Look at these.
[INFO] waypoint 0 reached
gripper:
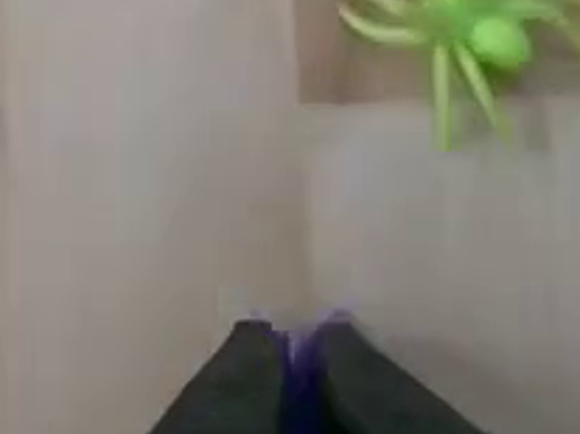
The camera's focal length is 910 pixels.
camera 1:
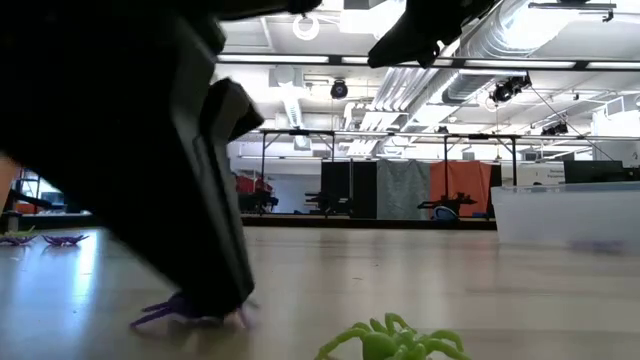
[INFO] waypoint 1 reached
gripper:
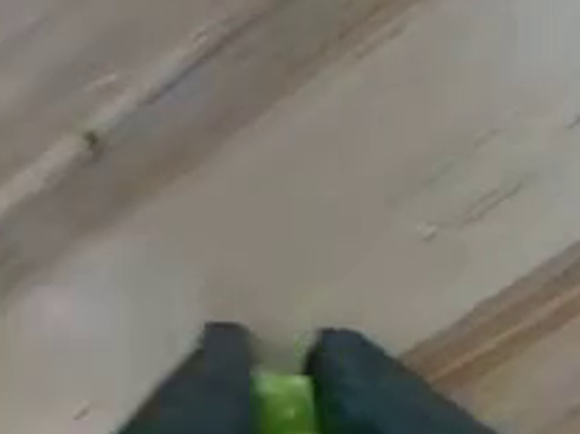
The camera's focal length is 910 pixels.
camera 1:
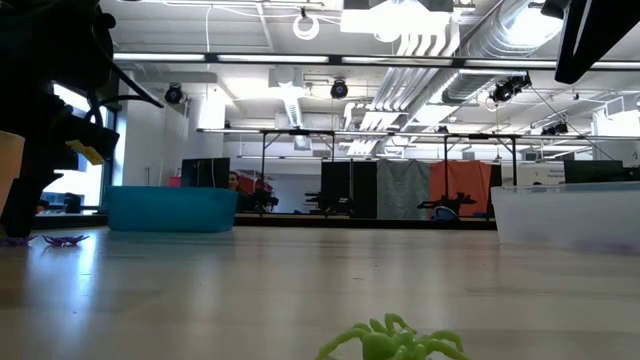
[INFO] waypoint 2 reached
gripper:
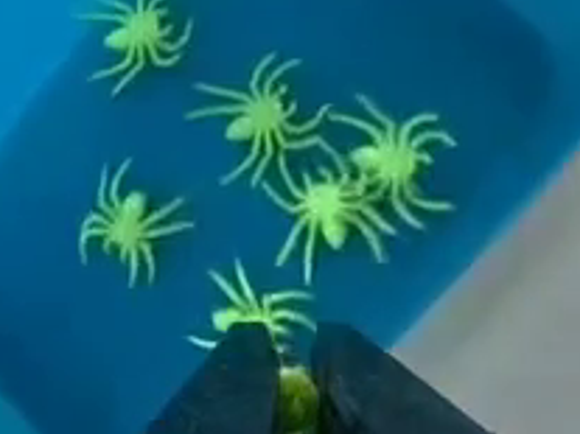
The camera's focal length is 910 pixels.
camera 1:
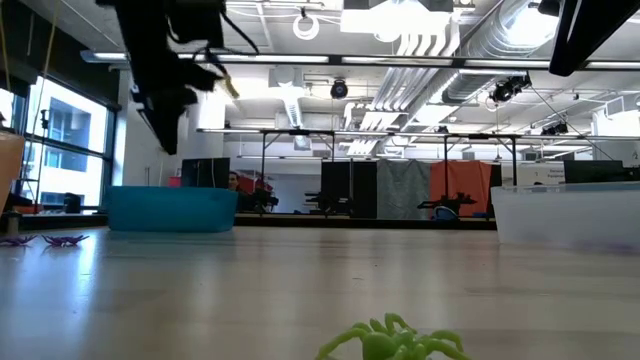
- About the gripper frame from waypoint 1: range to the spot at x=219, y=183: 9.9 cm.
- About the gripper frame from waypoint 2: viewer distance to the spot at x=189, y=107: 23.6 cm.
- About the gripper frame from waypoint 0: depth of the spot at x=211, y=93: 12.0 cm.
